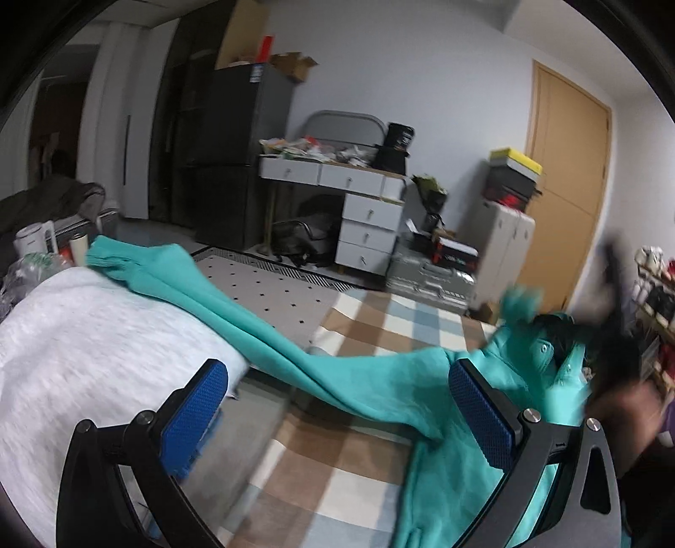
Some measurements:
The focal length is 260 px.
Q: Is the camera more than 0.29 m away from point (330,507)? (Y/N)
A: N
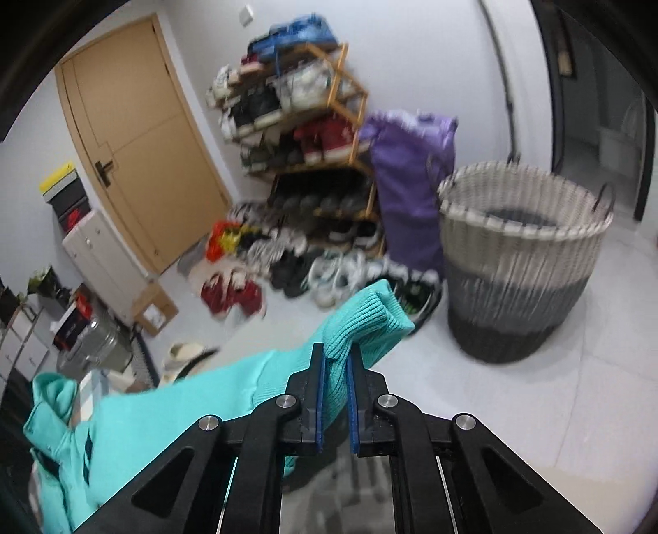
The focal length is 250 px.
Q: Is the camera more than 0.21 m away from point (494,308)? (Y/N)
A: Y
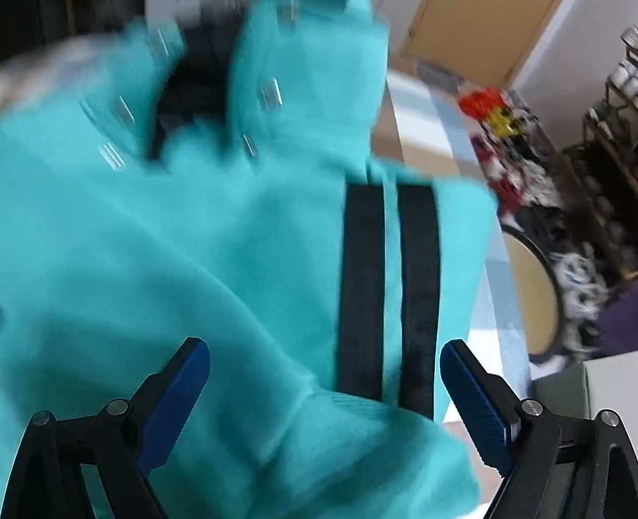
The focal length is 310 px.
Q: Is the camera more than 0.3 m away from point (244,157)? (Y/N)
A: N
